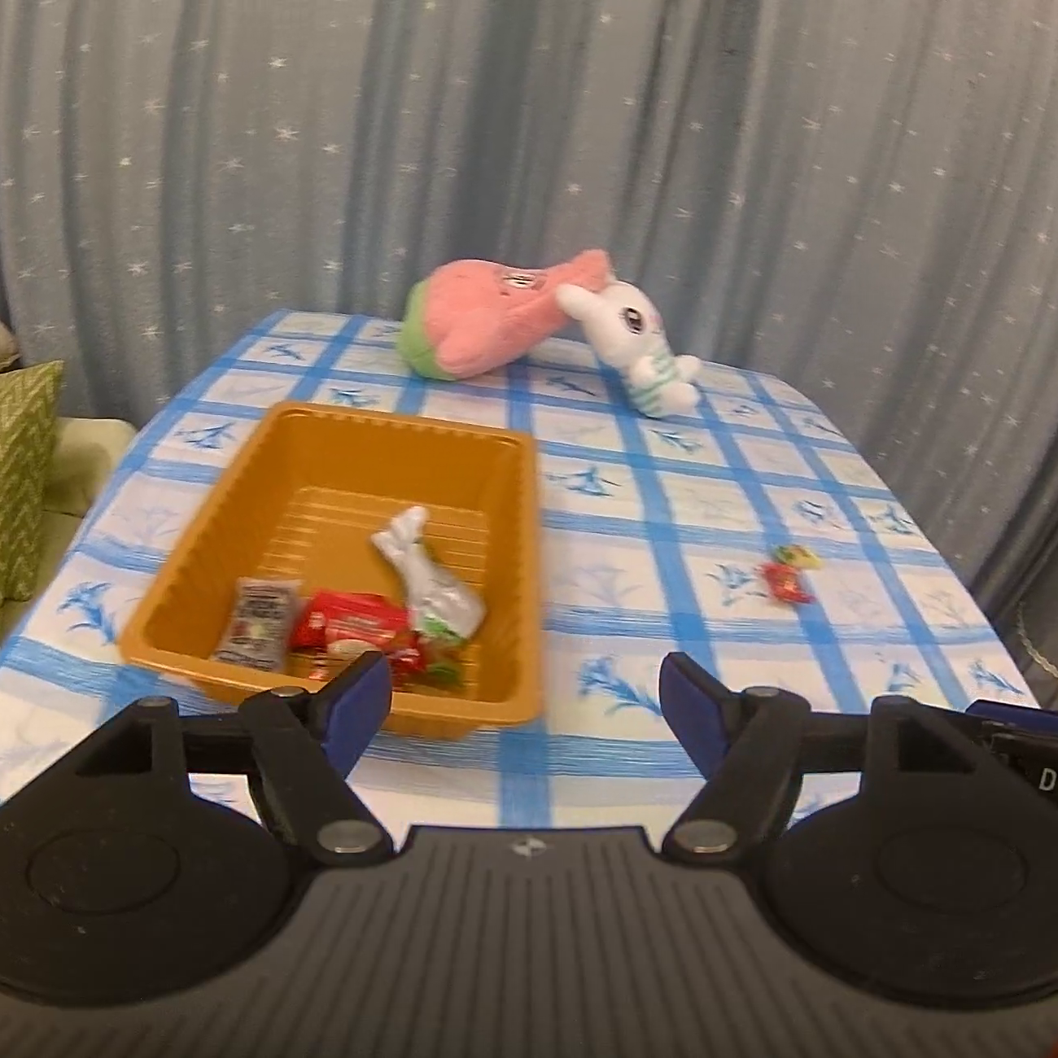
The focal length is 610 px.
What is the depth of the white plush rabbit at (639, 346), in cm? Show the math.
Real span ≈ 16.2 cm
Edges: (599, 293), (688, 411)
Apparent span = √((688 − 599)² + (411 − 293)²) = 148 px
Distance = focal length × real span ÷ apparent span = 610 × 16.2 ÷ 148 = 66.8 cm
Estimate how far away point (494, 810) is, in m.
0.288
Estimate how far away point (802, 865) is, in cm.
5.1
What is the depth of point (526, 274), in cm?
65.7
